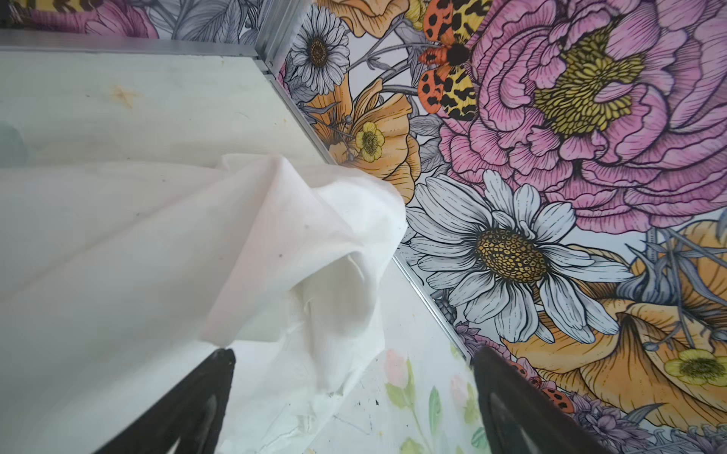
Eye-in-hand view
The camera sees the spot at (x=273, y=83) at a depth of 17.2in.
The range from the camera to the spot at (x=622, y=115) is 11.1in.
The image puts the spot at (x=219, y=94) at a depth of 13.6in.
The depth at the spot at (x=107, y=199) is 5.7in.
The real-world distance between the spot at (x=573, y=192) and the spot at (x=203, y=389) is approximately 16.7in.
